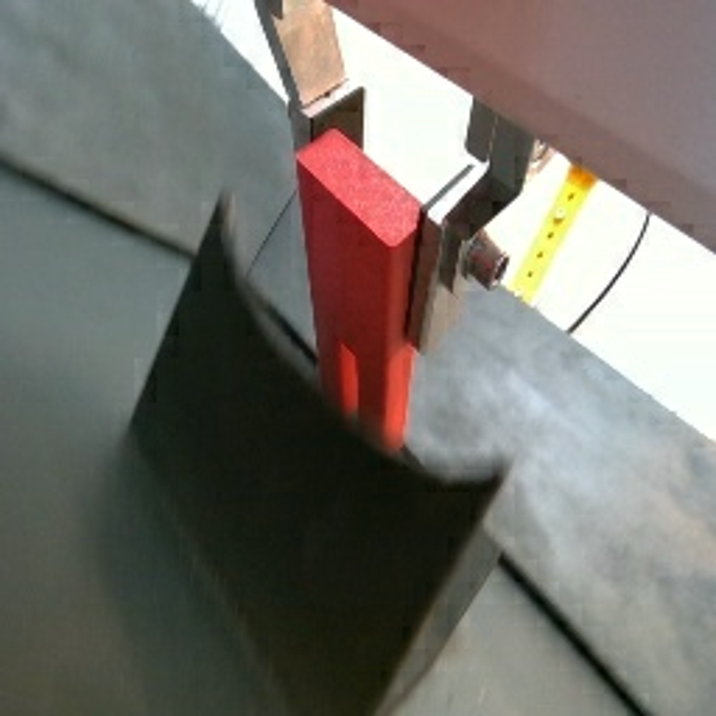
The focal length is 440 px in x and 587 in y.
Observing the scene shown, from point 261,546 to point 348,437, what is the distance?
3.9 centimetres

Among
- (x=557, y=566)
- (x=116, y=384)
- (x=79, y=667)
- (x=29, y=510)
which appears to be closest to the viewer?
(x=79, y=667)

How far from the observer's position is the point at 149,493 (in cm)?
14.8

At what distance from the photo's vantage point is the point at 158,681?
0.102m

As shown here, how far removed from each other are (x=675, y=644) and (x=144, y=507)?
32.2 cm

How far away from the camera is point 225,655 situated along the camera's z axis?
0.119 meters

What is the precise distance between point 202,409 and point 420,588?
8.6 cm

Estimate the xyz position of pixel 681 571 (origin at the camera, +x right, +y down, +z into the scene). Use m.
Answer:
(0.230, 0.110, 0.301)

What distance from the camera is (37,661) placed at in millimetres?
90

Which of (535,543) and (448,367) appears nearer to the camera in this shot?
(535,543)

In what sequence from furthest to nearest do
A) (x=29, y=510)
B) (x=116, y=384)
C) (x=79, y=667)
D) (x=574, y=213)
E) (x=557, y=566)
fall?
(x=574, y=213), (x=557, y=566), (x=116, y=384), (x=29, y=510), (x=79, y=667)

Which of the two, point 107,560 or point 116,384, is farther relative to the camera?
point 116,384

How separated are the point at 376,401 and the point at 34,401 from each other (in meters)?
0.116

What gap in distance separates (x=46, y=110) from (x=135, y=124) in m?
0.071

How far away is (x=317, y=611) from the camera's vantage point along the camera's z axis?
120mm

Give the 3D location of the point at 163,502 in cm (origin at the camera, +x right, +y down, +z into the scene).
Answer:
(-6.4, 3.6, 15.0)

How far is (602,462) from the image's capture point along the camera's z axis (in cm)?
34.7

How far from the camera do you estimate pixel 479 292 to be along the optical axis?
1.493 ft

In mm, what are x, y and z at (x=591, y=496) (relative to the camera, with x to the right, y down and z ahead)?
(184, 78, 331)

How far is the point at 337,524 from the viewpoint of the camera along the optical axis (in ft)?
0.391

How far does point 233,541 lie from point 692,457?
38.0 centimetres

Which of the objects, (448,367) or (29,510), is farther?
(448,367)

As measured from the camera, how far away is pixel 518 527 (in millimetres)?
316
